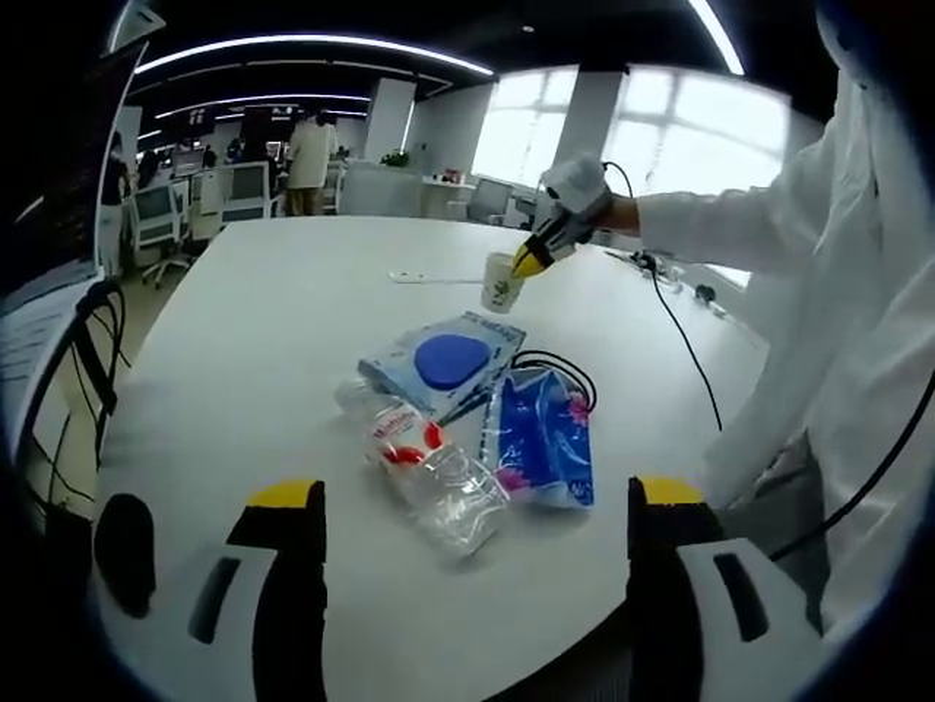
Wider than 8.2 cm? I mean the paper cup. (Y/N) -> N.
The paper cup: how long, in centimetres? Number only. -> 9.0
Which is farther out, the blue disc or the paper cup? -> paper cup
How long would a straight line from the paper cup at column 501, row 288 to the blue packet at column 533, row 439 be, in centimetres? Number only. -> 25.7
